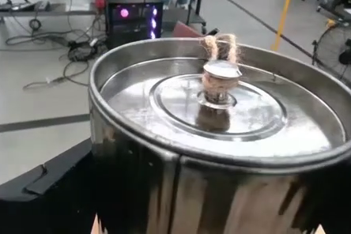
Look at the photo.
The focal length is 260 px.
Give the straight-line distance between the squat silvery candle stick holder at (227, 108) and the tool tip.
24mm.

